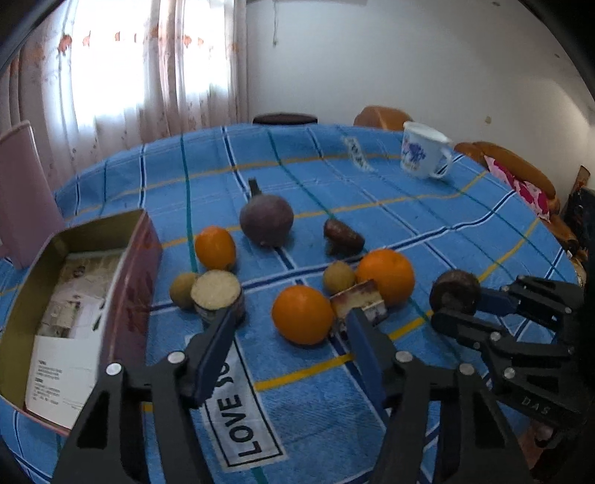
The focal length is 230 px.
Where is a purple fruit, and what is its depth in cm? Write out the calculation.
Location: (267, 217)
Opposite edges: (242, 208), (293, 221)
Apparent size = sqrt((293 - 242)**2 + (221 - 208)**2) = 53 px
True size ~ 4.6 cm
Distance = focal length * true size / apparent size = 230 * 4.6 / 53 = 20.0 cm
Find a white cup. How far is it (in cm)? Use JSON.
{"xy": [426, 152], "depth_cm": 33.9}
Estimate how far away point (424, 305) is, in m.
0.163
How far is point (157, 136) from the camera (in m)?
1.043
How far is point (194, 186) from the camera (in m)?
0.305
